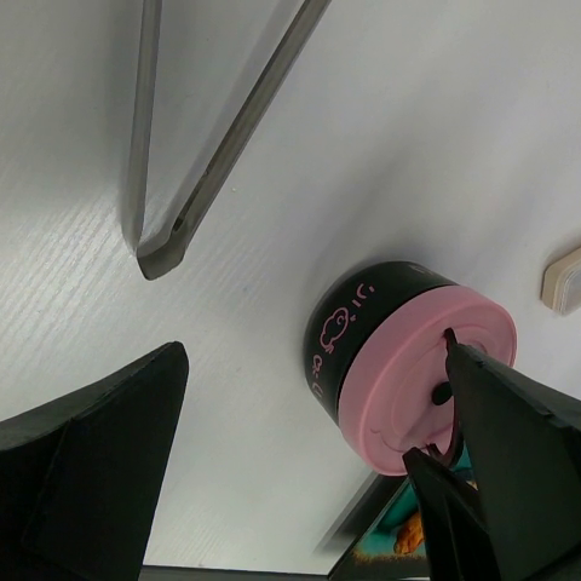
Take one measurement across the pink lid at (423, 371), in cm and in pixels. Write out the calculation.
Real size ~ 11.2 cm
Endpoints: (359, 454), (482, 297)
Size in the image = sqrt((482 - 359)**2 + (454 - 297)**2) = 199 px
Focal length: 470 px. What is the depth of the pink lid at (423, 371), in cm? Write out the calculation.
Distance = focal length * real size / size in the image = 470 * 11.2 / 199 = 26.5 cm
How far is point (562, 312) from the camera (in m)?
0.418
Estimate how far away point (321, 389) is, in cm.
28.7
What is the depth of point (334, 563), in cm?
44.8
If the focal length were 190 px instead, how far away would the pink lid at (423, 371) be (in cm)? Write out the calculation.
Distance = focal length * real size / size in the image = 190 * 11.2 / 199 = 10.7 cm
